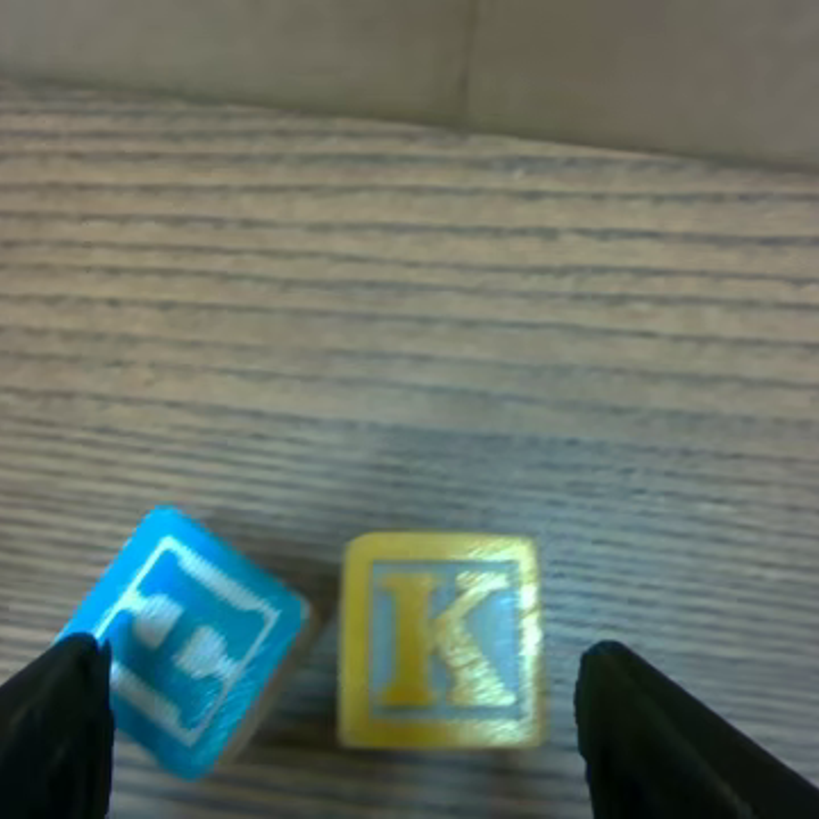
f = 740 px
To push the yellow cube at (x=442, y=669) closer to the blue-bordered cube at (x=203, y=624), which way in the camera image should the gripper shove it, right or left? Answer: left
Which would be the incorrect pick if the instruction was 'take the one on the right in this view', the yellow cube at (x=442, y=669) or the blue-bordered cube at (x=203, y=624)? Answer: the blue-bordered cube
